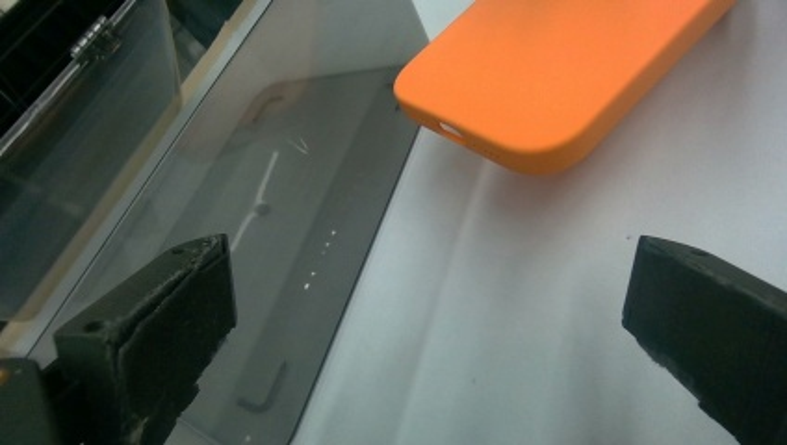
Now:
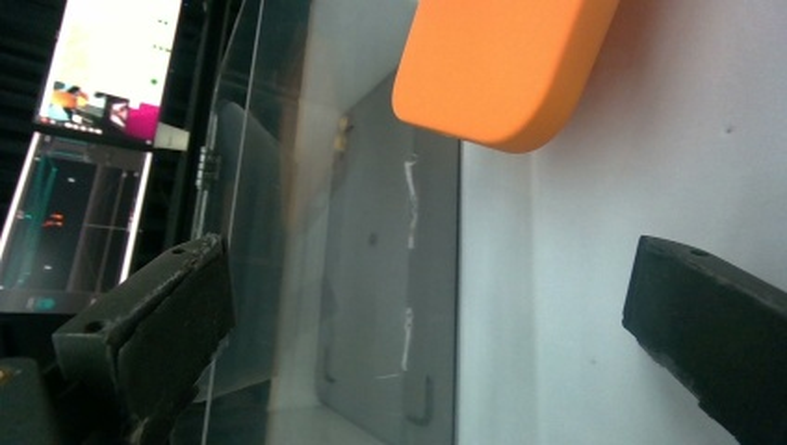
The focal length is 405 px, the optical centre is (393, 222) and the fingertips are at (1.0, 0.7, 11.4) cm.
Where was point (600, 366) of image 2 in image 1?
[479, 385]
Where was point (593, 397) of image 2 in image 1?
[464, 412]
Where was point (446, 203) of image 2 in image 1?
[371, 204]
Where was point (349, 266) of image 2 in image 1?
[219, 227]
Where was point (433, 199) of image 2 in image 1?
[357, 196]
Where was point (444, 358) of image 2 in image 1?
[314, 347]
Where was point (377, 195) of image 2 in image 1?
[288, 171]
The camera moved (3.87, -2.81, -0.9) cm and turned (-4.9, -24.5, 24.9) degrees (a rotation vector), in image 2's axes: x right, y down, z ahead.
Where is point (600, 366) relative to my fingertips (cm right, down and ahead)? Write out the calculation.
Match in image 1: (479, 385)
Lens distortion: small
Without the rotation = (479, 385) rotated by (4.9, 24.5, -24.9) degrees = (755, 277)
Shift in x = 755 - 600 = 155 px
Pixels from centre = 755 - 393 = 362 px
Depth = (focal length * move right - pixels from centre * move ahead) / shift = (405 * 3.87 - 362 * (-0.9)) / 155 = (1567.35 - (-325.8)) / 155 = 1893.15 / 155 = 12.2 cm
Right of the camera = (x - centre x) * depth / focal length = (600 - 393) * 12.2 / 405 = 6.2 cm
Down from the camera = (y - centre y) * depth / focal length = (366 - 222) * 12.2 / 405 = 4.3 cm
Offset = (right, down, depth) - fingertips = (6.2, 4.3, 12.2) - (1.0, 0.7, 11.4) = (5.2, 3.6, 0.8) cm
If I closed now, would that point be between the fingertips? no
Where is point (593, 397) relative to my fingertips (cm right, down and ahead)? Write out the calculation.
Match in image 1: (464, 412)
Lens distortion: small
Without the rotation = (464, 412) rotated by (4.9, 24.5, -24.9) degrees = (748, 313)
Shift in x = 748 - 593 = 155 px
Pixels from centre = 748 - 393 = 355 px
Depth = (focal length * move right - pixels from centre * move ahead) / shift = (405 * 3.87 - 355 * (-0.9)) / 155 = (1567.35 - (-319.5)) / 155 = 1886.85 / 155 = 12.2 cm
Right of the camera = (x - centre x) * depth / focal length = (593 - 393) * 12.2 / 405 = 6.0 cm
Down from the camera = (y - centre y) * depth / focal length = (397 - 222) * 12.2 / 405 = 5.3 cm
Offset = (right, down, depth) - fingertips = (6.0, 5.3, 12.2) - (1.0, 0.7, 11.4) = (5.0, 4.6, 0.8) cm
If I closed now, would that point be between the fingertips? no
